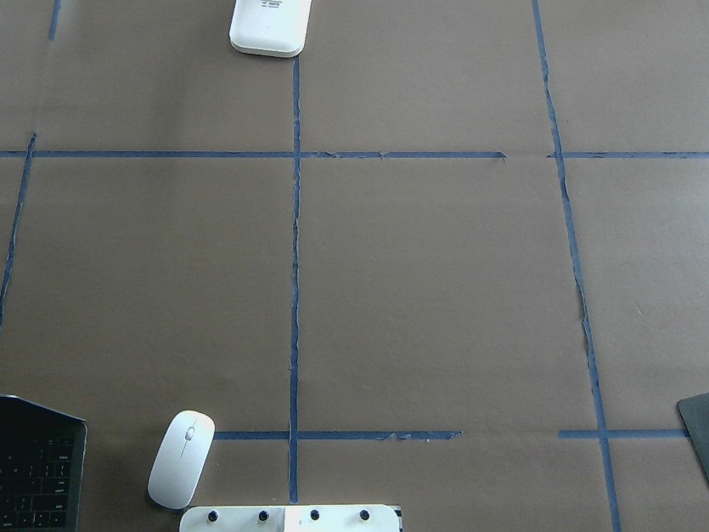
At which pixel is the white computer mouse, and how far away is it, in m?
(187, 441), 0.729 m
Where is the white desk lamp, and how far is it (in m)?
(270, 17), 0.957 m
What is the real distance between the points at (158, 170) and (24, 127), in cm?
22.0
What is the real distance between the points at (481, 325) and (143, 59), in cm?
65.7
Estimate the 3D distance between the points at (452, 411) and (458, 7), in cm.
64.6
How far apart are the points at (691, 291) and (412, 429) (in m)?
0.439
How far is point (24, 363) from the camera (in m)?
0.787
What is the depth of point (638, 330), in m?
0.805
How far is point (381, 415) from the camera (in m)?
0.764
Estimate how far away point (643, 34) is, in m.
0.979
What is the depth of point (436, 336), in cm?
79.7
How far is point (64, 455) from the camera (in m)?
0.735
